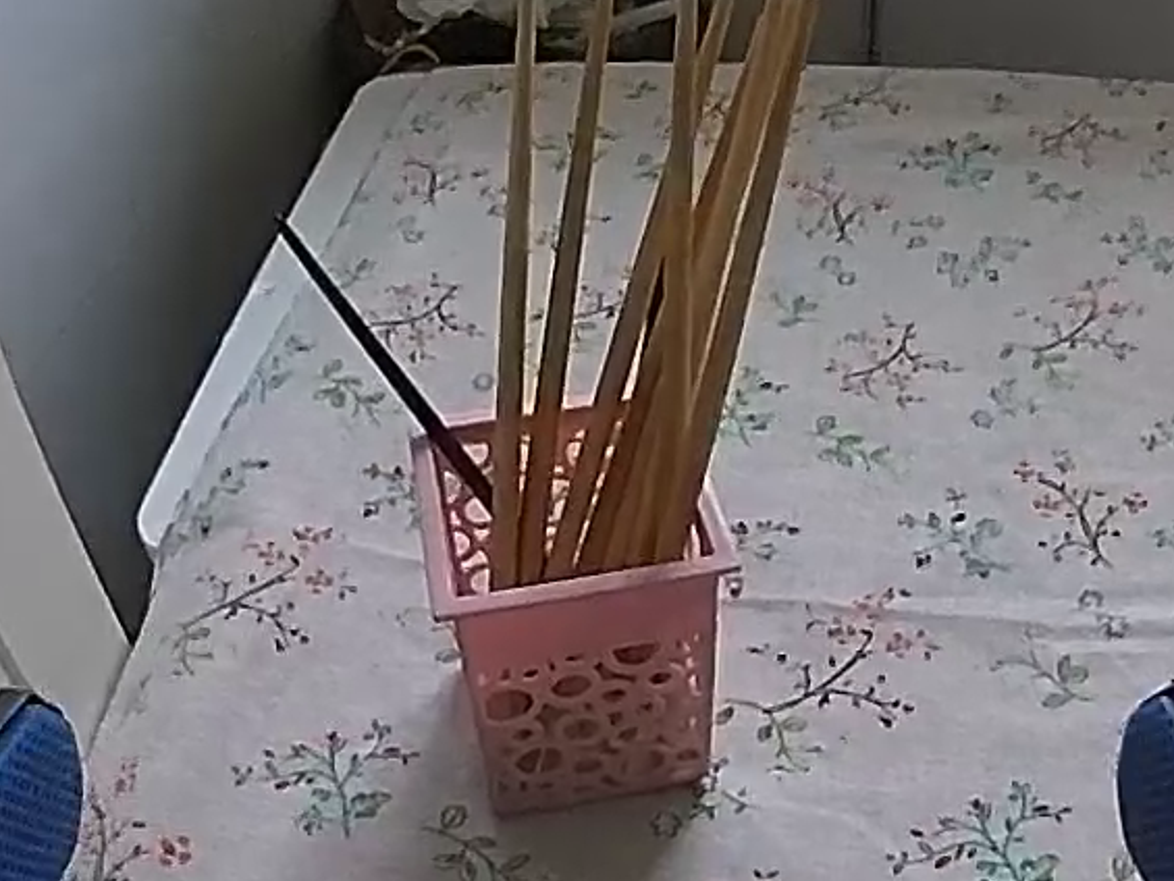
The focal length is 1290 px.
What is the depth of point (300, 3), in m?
0.864
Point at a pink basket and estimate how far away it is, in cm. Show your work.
Pixel: (589, 682)
Endpoints: (450, 627), (720, 594)
Size in the image = √((720 - 450)² + (627 - 594)²) = 272 px
Real size ≈ 7.0 cm
Distance = focal length · real size / size in the image = 1290 · 7.0 / 272 = 33.2 cm
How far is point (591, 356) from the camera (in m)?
0.540
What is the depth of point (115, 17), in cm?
62.8
